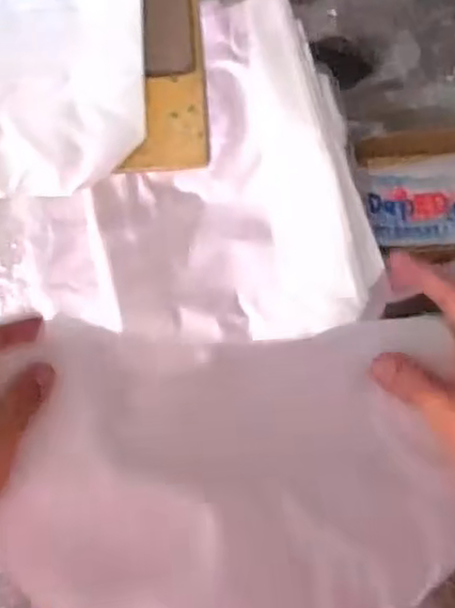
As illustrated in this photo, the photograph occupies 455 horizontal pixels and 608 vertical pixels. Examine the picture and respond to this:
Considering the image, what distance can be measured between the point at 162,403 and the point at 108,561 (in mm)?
88

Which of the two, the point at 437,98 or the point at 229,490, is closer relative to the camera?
the point at 229,490

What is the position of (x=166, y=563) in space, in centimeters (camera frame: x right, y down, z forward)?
(-3.3, 13.3, 38.0)

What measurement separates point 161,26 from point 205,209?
0.258 meters

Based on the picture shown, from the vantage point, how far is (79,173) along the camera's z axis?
58.8 cm

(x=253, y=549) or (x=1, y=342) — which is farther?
(x=1, y=342)

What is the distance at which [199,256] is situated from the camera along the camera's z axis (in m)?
0.822

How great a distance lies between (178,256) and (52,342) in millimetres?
392

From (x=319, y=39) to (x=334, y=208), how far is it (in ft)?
1.622

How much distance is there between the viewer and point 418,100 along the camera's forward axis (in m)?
1.218

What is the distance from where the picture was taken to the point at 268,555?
1.271ft

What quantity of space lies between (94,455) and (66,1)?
0.428m

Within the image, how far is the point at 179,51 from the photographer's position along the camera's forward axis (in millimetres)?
610

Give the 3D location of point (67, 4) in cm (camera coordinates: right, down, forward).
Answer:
(-14.9, -28.0, 60.9)

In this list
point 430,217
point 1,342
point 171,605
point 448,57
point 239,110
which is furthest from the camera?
point 448,57

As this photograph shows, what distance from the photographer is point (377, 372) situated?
1.403 ft

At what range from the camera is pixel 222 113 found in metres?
0.803

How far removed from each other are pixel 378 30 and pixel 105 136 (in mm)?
710

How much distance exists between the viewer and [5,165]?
1.966ft

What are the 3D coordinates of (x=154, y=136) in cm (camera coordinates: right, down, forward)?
(-6.5, -15.0, 60.1)

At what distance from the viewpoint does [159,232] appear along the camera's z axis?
807 mm

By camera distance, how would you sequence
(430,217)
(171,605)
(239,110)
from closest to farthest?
(171,605), (239,110), (430,217)
